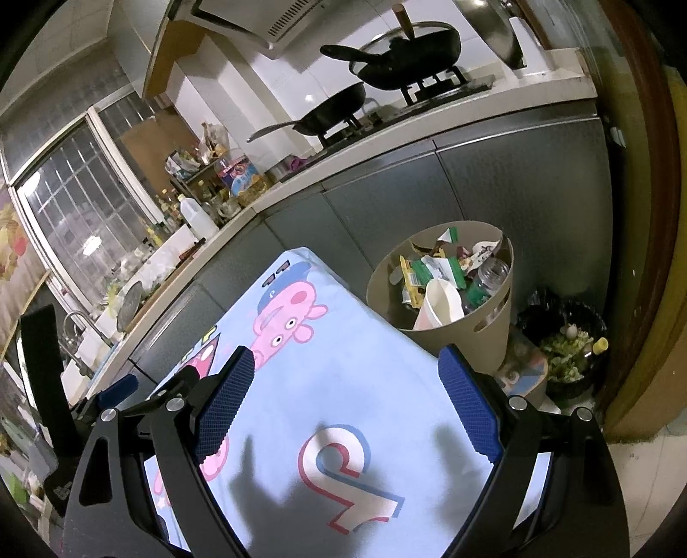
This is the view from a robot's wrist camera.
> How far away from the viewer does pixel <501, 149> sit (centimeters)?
39.6 cm.
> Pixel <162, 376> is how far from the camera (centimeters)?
72.3 cm.
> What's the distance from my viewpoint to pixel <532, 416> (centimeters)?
6.1 cm.
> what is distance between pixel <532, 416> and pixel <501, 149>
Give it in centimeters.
50.6 cm.
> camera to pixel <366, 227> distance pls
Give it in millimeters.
771 mm.
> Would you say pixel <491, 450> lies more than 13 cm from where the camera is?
Nope.
